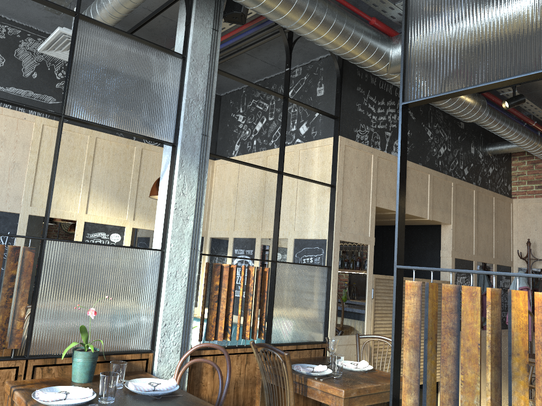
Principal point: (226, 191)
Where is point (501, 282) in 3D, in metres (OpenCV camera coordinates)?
(3.37, 1.12, 5.71)

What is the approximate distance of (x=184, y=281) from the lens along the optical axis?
2.87m

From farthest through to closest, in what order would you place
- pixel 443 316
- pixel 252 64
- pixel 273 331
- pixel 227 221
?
pixel 227 221 → pixel 252 64 → pixel 273 331 → pixel 443 316

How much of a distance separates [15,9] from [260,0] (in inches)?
92.2

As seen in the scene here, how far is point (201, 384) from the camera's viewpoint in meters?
2.94

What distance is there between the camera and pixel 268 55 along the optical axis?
4355mm

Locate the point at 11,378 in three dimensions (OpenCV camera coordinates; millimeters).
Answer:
(-1046, 913, 2271)

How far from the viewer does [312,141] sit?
13.7 feet

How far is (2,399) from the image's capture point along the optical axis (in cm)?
224

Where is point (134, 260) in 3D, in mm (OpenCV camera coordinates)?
(-541, 412, 2745)

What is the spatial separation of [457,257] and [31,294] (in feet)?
14.1

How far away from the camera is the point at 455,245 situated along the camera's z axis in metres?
5.07

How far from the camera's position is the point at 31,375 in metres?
2.33

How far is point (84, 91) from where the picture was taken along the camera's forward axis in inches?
103

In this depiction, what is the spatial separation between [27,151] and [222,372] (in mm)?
2521

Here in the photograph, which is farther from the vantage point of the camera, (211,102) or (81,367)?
(211,102)

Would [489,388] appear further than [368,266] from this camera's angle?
No

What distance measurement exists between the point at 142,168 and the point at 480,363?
12.2ft

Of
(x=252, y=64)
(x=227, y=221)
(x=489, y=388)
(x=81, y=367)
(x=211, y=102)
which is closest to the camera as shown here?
(x=489, y=388)

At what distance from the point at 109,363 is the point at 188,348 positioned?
1.64ft

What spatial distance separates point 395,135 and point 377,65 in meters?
1.25

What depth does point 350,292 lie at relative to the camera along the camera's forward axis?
3899 millimetres

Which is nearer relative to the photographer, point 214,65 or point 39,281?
point 39,281
